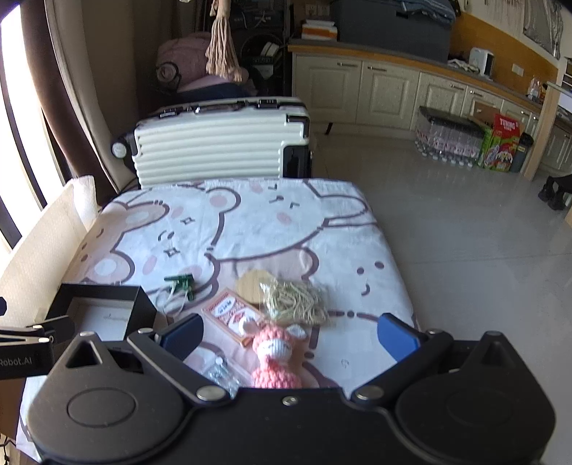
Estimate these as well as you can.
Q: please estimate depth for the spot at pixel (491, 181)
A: 47.1 in
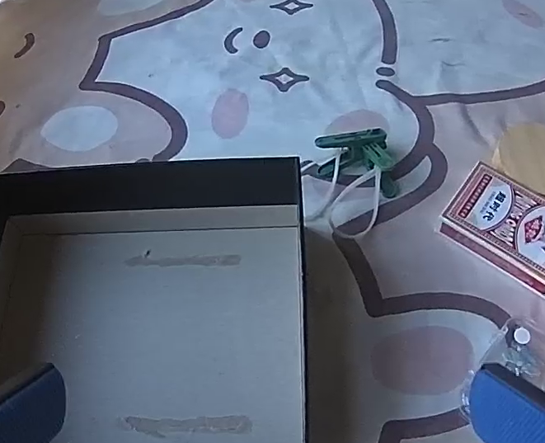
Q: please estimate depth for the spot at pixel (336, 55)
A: 19.0 in
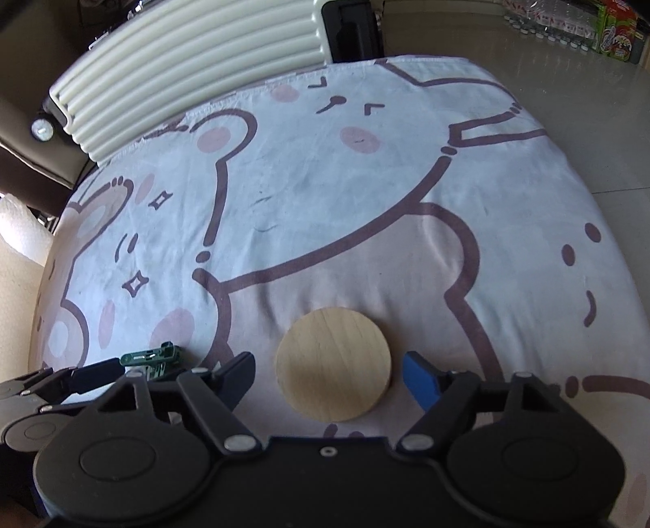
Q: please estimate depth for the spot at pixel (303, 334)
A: 6.8 in
